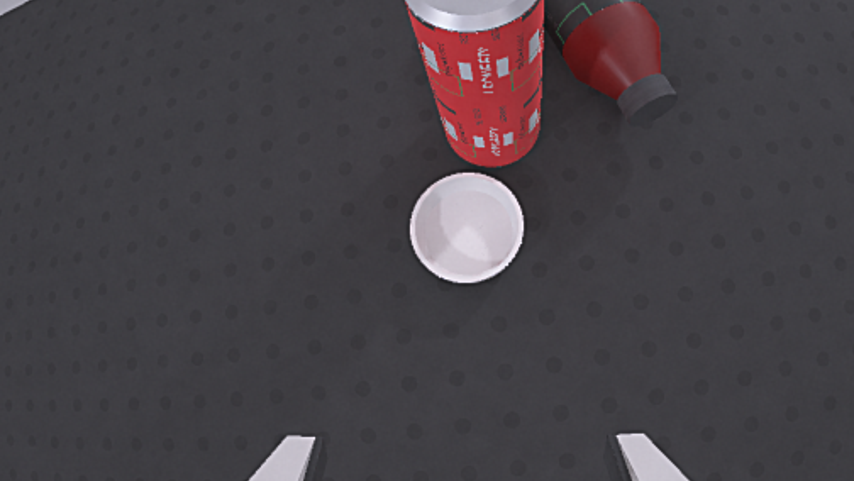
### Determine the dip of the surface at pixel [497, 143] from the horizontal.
about 90°

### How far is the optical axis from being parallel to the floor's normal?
about 18°

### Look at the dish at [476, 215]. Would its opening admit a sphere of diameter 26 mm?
yes

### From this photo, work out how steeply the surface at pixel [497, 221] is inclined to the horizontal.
about 0°

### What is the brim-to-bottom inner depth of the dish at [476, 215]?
about 11 mm

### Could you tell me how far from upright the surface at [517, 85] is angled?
about 0°

